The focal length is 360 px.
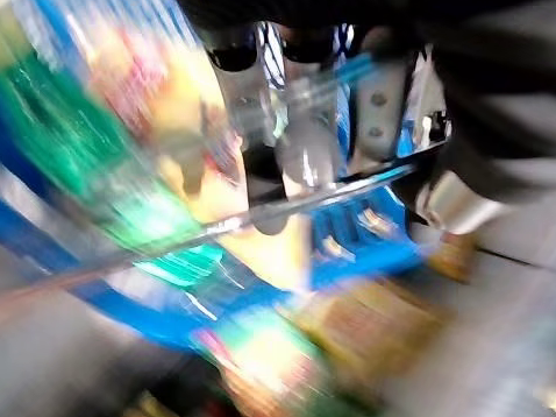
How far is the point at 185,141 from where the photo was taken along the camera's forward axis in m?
0.220

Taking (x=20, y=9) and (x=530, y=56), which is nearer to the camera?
(x=530, y=56)

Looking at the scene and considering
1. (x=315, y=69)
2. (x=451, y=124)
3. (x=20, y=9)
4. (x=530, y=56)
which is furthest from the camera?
(x=20, y=9)

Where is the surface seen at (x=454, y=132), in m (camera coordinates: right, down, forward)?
(0.036, -0.016, 0.073)

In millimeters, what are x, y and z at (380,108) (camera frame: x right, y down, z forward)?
(29, -28, 100)

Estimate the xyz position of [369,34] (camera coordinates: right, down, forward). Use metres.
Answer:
(0.022, -0.041, 0.087)

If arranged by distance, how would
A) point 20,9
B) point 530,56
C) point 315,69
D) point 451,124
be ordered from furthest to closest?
point 20,9 → point 315,69 → point 451,124 → point 530,56

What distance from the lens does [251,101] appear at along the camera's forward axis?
0.112 meters

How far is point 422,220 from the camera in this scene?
0.380 ft

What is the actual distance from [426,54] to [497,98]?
0.157 feet

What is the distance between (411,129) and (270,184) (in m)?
0.063

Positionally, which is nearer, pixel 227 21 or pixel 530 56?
pixel 530 56

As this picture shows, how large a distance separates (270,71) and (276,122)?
1.02 inches

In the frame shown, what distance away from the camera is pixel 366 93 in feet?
0.325

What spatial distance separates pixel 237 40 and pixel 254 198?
0.167 ft

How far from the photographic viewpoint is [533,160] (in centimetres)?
6.2

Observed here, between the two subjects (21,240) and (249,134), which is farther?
(21,240)

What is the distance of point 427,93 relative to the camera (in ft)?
0.372

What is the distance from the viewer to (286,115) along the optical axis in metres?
0.109

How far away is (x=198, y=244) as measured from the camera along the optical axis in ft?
0.443

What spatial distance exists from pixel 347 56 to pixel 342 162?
3.3 centimetres

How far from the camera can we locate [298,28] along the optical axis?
83 mm

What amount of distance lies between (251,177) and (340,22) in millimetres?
58
